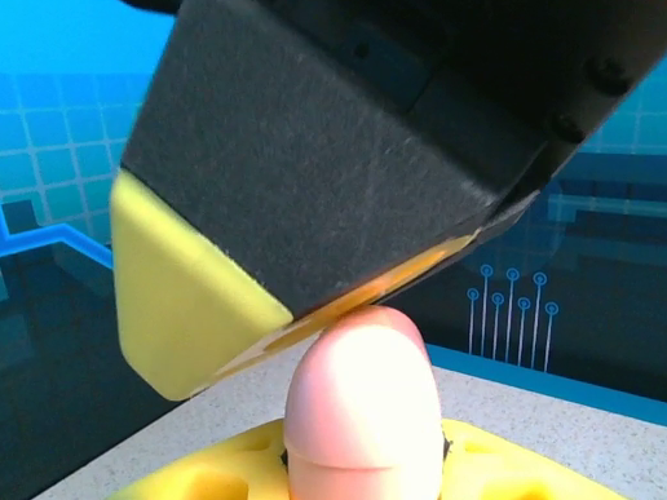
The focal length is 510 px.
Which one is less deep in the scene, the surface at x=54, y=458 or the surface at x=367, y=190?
The surface at x=367, y=190

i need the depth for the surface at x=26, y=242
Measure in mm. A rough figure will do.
About 489 mm

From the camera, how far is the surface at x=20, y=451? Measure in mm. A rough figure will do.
About 502 mm

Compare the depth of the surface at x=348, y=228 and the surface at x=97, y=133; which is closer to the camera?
The surface at x=348, y=228

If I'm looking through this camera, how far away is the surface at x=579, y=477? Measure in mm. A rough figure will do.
About 65 mm

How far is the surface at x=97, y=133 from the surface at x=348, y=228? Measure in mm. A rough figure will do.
About 540 mm

